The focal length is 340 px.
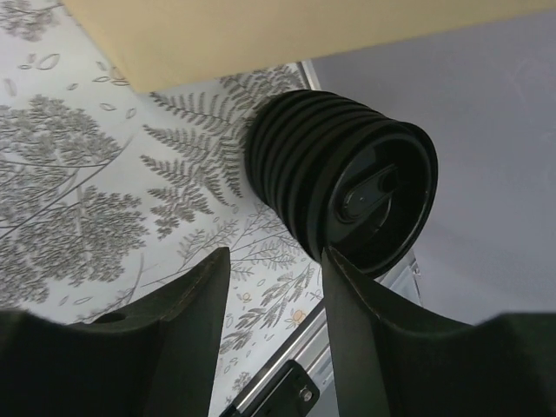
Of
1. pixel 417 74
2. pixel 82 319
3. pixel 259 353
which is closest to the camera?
pixel 82 319

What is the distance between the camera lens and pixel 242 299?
0.894 ft

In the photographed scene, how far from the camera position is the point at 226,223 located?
0.816ft

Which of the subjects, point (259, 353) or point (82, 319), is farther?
point (259, 353)

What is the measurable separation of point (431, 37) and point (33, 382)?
266mm

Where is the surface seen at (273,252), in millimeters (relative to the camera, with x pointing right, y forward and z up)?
(-4, 282, -33)

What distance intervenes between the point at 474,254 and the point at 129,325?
0.365m

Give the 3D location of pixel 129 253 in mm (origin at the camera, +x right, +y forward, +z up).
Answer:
(-91, 209, -25)

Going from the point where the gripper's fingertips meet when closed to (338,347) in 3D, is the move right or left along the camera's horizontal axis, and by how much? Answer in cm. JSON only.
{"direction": "right", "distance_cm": 2.1}

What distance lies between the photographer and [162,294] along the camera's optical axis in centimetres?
9.2

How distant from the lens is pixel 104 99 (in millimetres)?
184

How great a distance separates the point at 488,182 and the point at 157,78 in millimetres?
258

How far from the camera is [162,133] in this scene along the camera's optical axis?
8.15 inches

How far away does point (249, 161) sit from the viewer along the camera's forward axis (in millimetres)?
237

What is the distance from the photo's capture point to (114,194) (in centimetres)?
19.7

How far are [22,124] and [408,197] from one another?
209mm

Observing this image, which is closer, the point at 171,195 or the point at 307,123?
the point at 307,123

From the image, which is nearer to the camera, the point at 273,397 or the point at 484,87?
the point at 484,87

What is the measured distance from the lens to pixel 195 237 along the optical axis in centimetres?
23.5

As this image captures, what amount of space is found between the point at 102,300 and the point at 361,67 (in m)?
0.256

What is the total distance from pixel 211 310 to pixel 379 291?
0.171 feet

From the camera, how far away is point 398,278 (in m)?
0.418

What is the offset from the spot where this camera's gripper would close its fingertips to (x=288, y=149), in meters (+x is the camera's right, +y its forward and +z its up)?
(0.007, 0.045, 0.055)

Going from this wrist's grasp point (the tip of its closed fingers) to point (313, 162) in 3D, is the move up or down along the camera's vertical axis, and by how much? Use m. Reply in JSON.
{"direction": "up", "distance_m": 0.045}

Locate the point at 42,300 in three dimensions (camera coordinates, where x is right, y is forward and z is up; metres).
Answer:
(-0.129, 0.185, -0.048)

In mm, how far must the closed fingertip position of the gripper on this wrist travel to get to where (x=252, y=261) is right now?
125

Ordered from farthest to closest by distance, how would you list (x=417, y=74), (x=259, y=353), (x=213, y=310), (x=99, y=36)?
1. (x=259, y=353)
2. (x=417, y=74)
3. (x=99, y=36)
4. (x=213, y=310)
